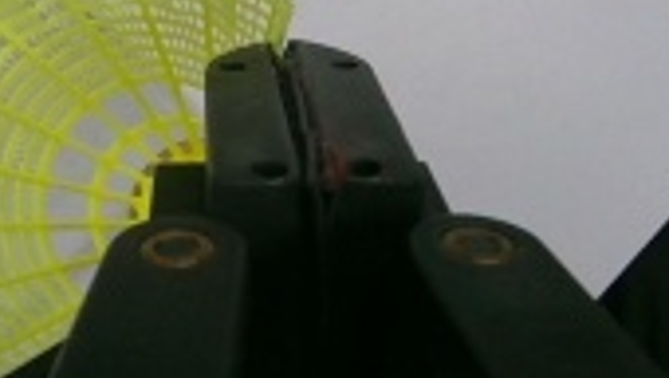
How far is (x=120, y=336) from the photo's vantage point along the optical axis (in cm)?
6.7

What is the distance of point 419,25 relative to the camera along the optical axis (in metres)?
0.291

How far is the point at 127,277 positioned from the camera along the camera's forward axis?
0.075 metres

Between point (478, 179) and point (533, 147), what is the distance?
2.3 cm

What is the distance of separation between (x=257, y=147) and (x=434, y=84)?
20.6cm

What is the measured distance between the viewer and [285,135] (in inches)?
3.91

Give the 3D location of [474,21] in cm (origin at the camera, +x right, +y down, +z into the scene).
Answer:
(4.7, -5.7, 29.7)

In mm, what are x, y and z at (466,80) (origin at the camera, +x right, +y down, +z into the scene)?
(44, -37, 299)

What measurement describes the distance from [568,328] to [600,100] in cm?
25.9

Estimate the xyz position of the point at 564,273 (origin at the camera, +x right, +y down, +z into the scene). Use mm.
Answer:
(20, 8, 80)

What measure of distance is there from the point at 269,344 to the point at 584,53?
24.8 centimetres

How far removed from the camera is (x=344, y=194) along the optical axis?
8.9 cm

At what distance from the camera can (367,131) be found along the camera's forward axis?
99 millimetres

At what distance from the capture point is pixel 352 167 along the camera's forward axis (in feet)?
0.304

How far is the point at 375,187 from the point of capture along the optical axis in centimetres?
8.9

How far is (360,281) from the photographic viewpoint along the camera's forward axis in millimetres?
91
